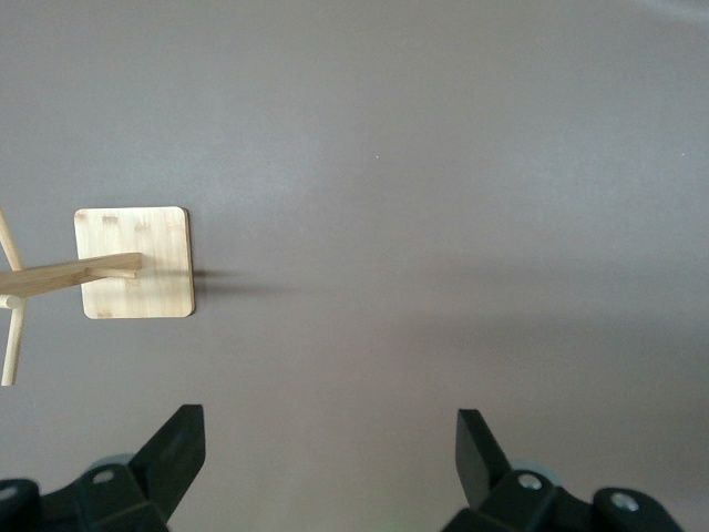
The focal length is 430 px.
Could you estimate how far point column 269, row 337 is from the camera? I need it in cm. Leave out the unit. 63.5
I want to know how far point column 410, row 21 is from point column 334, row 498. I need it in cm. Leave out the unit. 70.8
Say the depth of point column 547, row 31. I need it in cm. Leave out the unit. 58.5
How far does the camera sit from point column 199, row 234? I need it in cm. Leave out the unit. 61.8
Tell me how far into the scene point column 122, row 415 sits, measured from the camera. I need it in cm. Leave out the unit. 65.0
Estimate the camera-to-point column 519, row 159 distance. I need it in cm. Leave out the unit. 60.4
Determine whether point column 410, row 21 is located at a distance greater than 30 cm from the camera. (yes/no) yes
